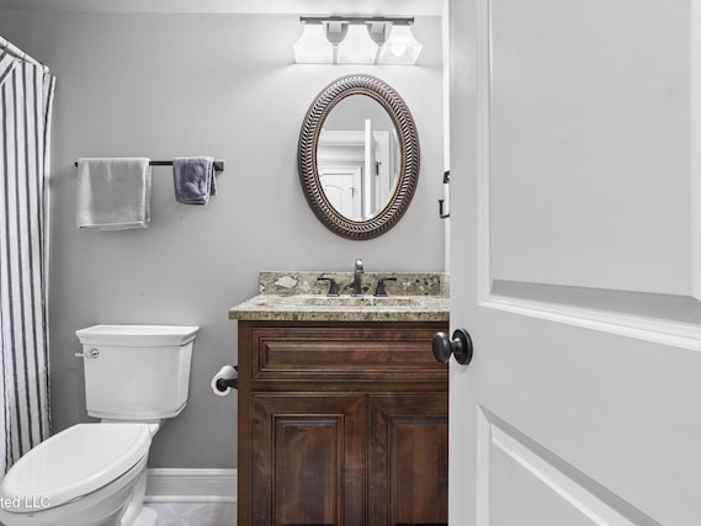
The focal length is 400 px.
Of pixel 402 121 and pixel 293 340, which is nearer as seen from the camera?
pixel 293 340

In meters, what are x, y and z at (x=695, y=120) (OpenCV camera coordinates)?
(0.28, -0.12, 0.33)

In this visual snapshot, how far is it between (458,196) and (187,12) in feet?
5.86

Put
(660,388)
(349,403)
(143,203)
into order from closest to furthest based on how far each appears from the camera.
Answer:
(660,388), (349,403), (143,203)

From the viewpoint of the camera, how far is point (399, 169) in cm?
186

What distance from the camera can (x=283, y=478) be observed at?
125cm

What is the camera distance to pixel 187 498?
1.79 m

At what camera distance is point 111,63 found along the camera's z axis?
182cm

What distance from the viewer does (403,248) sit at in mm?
1886

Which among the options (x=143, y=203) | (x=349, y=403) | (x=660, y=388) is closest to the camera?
(x=660, y=388)

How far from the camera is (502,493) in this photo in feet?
1.91

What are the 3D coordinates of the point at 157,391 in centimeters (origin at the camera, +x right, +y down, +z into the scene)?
(-79, 52, 159)

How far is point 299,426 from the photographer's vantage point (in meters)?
1.26

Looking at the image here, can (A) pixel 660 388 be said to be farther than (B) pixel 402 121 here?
No

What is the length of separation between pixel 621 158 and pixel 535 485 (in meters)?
0.40

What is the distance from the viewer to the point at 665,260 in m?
0.36

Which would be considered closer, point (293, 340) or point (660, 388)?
point (660, 388)

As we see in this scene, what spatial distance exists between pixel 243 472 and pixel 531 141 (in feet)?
4.03

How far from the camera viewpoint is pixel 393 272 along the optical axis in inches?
73.7

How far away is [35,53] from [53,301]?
1156mm

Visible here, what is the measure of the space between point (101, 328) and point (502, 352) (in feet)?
5.77

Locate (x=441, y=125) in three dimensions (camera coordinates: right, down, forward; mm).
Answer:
(423, -644, 1878)

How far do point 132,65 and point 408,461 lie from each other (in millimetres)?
2037
